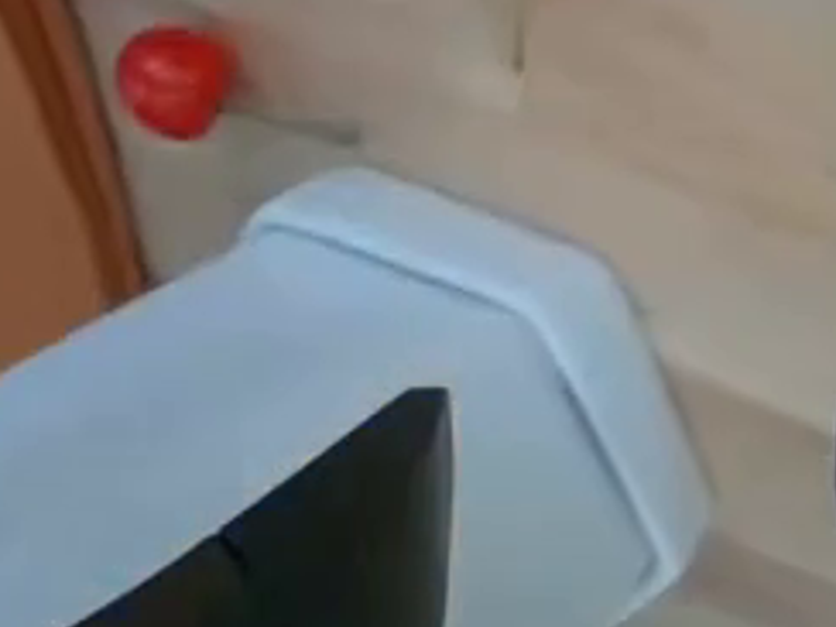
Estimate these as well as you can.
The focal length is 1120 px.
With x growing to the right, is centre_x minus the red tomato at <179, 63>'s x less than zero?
no

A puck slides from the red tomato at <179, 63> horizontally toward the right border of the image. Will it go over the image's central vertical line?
yes

